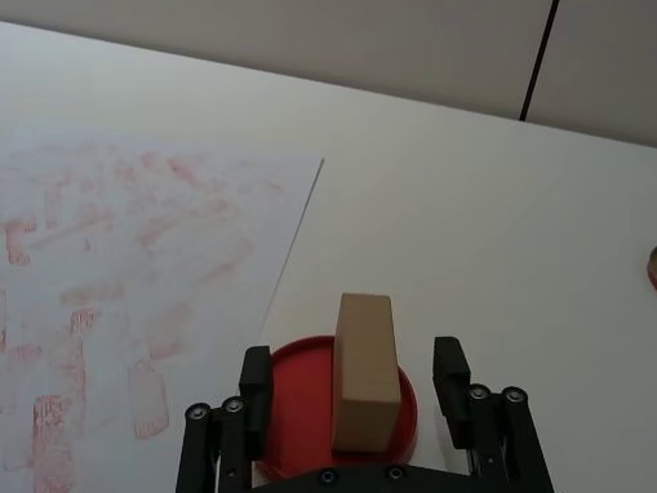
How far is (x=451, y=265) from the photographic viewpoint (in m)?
0.270

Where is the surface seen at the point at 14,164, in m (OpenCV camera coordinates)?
(-0.192, -0.050, 0.312)

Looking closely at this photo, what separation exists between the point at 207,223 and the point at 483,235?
156 millimetres

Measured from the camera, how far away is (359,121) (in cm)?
38.3

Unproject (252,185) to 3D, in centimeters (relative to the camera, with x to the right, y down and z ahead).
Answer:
(-4.7, -3.8, 31.2)

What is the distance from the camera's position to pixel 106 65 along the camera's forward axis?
17.07 inches

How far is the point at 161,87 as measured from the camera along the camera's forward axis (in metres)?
0.408

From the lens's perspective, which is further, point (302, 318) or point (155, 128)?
point (155, 128)

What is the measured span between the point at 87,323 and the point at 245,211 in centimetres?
10.3

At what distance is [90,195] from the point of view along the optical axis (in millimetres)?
294

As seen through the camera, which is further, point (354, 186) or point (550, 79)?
point (550, 79)

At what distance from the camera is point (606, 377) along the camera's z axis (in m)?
0.222

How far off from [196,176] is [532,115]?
0.930 ft

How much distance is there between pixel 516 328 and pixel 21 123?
1.124 feet

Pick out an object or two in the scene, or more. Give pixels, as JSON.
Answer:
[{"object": "stamp", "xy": [364, 369]}]

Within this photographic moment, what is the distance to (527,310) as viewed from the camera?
0.248m

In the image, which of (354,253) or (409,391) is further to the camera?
(354,253)

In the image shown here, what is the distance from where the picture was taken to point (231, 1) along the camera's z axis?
454mm
